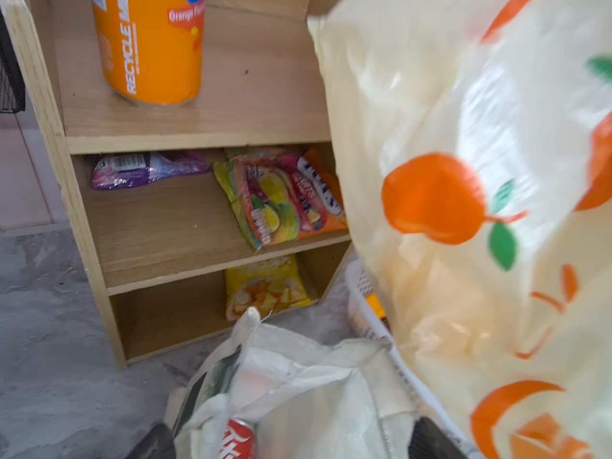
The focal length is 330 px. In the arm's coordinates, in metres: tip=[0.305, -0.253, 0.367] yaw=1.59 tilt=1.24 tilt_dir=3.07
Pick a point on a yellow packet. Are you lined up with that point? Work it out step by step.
Yellow packet: at (264, 284)
Where the gripper would land if lowered vertically: below the picture
Offset right in the picture ≈ 0.037 m
Offset up in the picture ≈ 0.292 m
Picture right, in the arm's axes = (cos(yaw), sin(yaw)) = (cos(1.59), sin(1.59)) = (-0.019, 1.000)
Picture up, in the arm's axes = (-sin(yaw), cos(yaw)) = (-1.000, -0.019)
Move = offset right × picture right + offset up × picture up = 0.037 × (-0.019, 1.000) + 0.292 × (-1.000, -0.019) = (-0.293, 0.031) m
Goal = tip + move = (0.305, -0.253) + (-0.293, 0.031) = (0.012, -0.222) m
Distance to move = √((-0.293)² + 0.031²) = 0.295 m
Lined up (within 0.02 m)? 0.295 ≥ 0.02, so no
